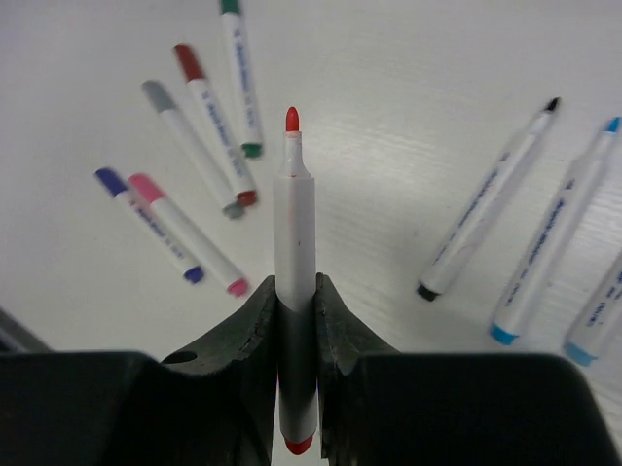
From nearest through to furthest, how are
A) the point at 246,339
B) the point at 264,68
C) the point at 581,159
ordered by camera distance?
the point at 246,339
the point at 581,159
the point at 264,68

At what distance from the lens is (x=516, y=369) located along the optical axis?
3.3 centimetres

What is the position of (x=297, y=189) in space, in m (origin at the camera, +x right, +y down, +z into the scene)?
(-0.004, -0.012, 0.110)

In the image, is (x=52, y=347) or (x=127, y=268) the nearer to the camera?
(x=127, y=268)

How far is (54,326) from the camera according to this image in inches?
12.90

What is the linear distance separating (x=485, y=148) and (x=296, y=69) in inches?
4.68

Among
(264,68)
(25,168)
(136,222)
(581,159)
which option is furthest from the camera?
(25,168)

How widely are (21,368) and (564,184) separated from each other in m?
0.20

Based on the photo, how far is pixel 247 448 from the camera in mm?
71

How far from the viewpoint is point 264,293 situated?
0.12 metres

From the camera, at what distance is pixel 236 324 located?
9.5cm

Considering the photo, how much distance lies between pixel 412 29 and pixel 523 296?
0.15 metres

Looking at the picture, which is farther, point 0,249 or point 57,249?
point 0,249

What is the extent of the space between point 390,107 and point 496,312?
119 mm

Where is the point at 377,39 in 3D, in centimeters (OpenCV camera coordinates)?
(3.7, -10.7, 21.2)

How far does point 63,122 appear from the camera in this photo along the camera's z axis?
321 mm

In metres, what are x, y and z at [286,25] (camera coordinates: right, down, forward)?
(-0.015, -0.127, 0.235)

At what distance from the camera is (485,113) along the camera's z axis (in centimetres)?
18.9

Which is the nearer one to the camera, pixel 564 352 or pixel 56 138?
pixel 564 352

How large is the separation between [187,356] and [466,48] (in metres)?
0.20

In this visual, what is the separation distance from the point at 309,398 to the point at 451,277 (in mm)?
106

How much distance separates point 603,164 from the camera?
16.7cm

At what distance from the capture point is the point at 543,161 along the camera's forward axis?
0.18m
